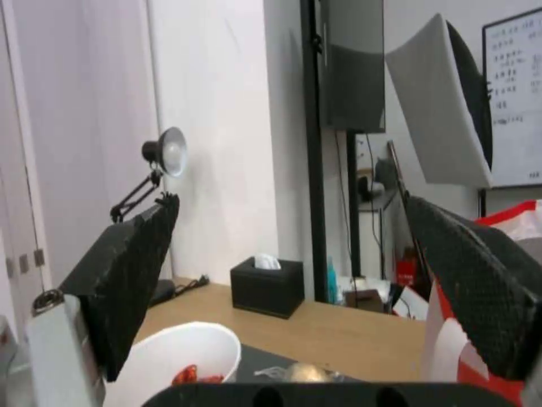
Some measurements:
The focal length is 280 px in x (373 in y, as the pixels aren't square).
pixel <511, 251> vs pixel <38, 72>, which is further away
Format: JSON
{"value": "pixel <38, 72>"}
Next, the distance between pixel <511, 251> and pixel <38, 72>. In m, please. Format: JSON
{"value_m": 1.387}
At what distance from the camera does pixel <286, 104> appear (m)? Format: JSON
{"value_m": 0.960}
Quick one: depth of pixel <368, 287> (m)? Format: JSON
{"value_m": 1.269}
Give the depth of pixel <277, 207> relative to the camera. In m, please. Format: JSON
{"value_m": 0.919}
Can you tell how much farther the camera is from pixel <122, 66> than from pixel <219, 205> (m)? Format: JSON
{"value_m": 0.157}
